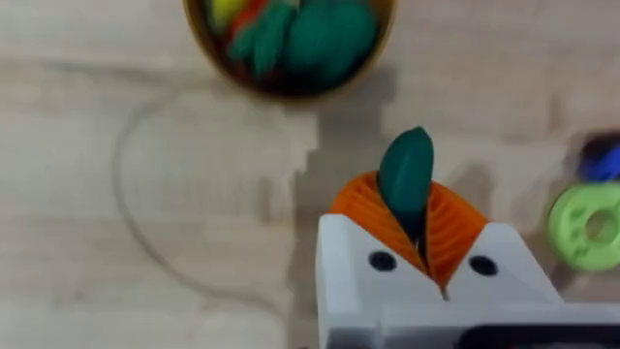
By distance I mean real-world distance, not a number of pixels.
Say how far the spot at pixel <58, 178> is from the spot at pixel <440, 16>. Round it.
39cm

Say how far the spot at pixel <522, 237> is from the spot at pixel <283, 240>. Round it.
25cm

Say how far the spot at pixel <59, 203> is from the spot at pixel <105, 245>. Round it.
6cm

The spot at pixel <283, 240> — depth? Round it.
35cm

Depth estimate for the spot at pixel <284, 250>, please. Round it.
35cm

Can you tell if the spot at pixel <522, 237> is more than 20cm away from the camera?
yes

